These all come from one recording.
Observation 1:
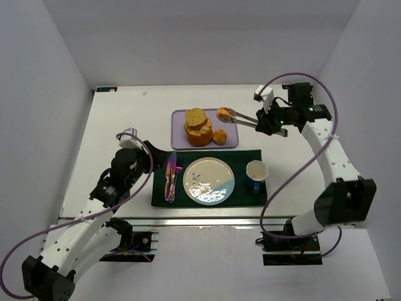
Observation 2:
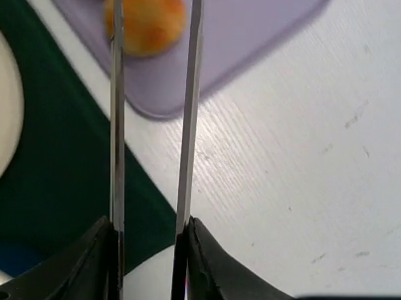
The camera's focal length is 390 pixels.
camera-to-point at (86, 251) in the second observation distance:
10.2 centimetres.
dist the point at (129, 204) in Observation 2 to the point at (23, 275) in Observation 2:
24.6 centimetres.
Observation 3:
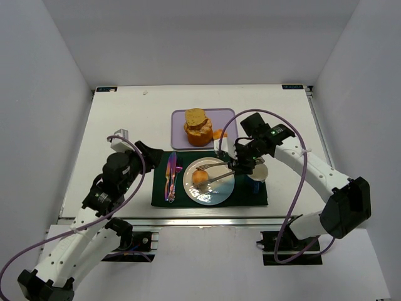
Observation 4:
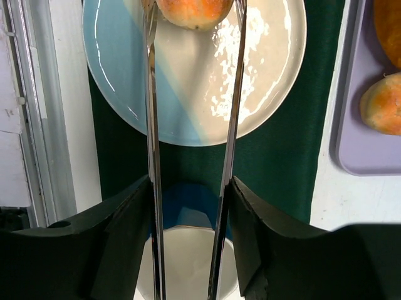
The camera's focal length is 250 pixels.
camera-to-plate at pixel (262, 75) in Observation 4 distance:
24.6 centimetres.
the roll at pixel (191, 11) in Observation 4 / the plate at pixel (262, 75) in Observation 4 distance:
10.2 centimetres.
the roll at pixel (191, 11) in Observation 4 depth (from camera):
17.5 centimetres.
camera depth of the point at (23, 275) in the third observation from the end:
8.2 centimetres.
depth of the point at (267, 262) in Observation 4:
6.3 centimetres.
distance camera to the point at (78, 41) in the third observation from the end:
34.7 centimetres.
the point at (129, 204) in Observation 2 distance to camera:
32.7 centimetres.
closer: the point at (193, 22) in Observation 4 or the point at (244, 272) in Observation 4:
The point at (244, 272) in Observation 4.
